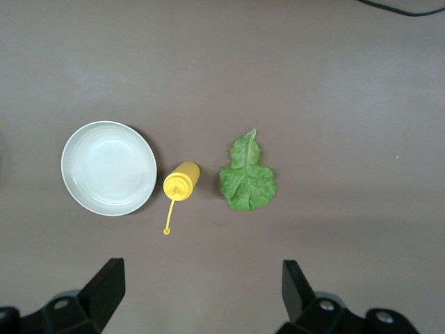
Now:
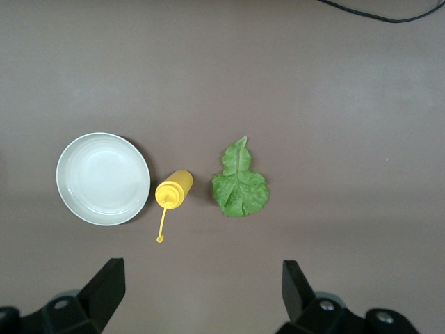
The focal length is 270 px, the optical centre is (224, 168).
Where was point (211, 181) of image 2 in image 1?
[218, 173]
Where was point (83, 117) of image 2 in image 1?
[90, 105]
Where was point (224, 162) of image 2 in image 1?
[232, 155]
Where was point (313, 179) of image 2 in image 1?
[322, 175]
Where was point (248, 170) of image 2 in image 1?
[257, 164]
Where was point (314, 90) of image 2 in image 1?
[327, 84]
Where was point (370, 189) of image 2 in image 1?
[378, 186]
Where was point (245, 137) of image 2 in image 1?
[254, 130]
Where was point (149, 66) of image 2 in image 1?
[159, 54]
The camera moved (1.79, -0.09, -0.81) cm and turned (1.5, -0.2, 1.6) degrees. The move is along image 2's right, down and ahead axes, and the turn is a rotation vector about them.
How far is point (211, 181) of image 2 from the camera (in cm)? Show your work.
Match in image 1: (218, 173)
Lens distortion: small
Corrected for the turn = (218, 173) rotated by (-1.5, 0.2, -1.6) degrees = (219, 180)
Parallax in x = 219 - 211 = 8 px, too small to triangulate
Depth ≈ 58.1 cm
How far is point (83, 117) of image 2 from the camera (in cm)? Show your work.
Match in image 1: (90, 105)
Lens distortion: small
Corrected for the turn = (90, 105) rotated by (-1.5, 0.2, -1.6) degrees = (90, 116)
Parallax in x = 90 - 83 = 7 px, too small to triangulate
Depth ≈ 56.5 cm
